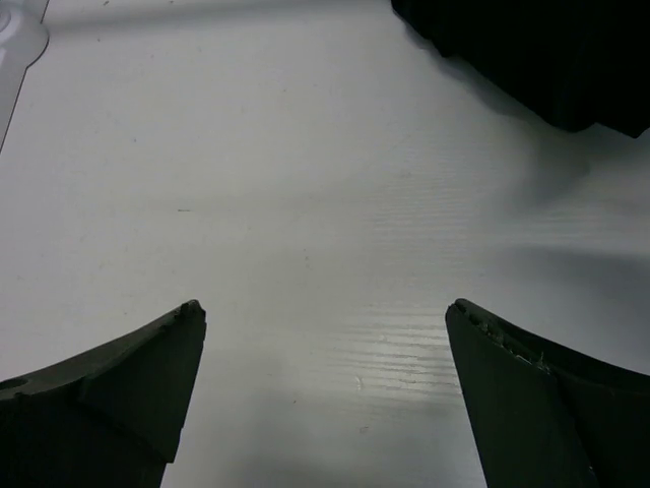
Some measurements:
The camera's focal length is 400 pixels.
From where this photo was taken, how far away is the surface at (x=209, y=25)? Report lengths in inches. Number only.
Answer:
13
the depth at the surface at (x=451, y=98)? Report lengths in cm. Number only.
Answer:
26
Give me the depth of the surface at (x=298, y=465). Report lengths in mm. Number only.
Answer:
203
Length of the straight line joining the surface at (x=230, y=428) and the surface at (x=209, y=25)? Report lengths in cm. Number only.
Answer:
31
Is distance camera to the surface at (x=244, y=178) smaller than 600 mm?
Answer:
Yes
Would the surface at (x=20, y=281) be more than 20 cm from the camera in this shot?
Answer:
Yes
